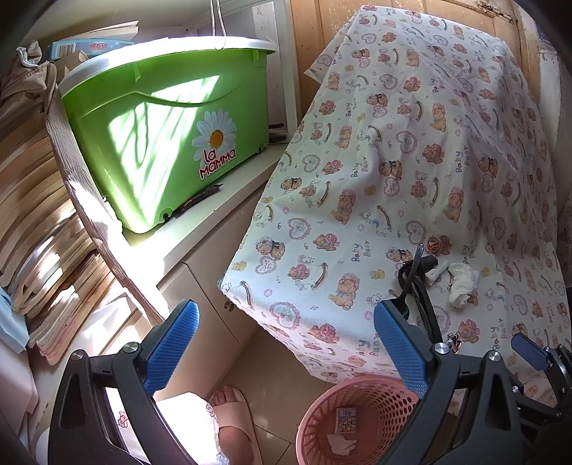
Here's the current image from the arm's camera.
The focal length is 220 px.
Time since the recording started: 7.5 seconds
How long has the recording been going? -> The recording has been going for 7.5 seconds.
The point at (463, 286) — depth? Use cm. -> The point at (463, 286) has a depth from the camera of 18.4 centimetres.
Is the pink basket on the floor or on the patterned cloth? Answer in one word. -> Floor
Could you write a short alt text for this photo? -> A gripper reaches toward a surface draped in teddy-bear-print cloth, with a green tub on a ledge and a pink basket on the floor.
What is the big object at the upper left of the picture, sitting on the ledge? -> It is a green plastic tub with a white rim and a daisy on its side.
Find which of the point at (200, 258) and the green La Mamma bucket at (167, 136) lies farther from the camera. -> Of the point at (200, 258) and the green La Mamma bucket at (167, 136), the one with the larger depth is the point at (200, 258).
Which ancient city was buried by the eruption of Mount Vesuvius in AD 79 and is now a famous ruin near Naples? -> Pompeii
How far away from the viewer does pixel (318, 177) sit? Use cm. -> From the viewpoint of this photo, pixel (318, 177) is 33.0 centimetres away.
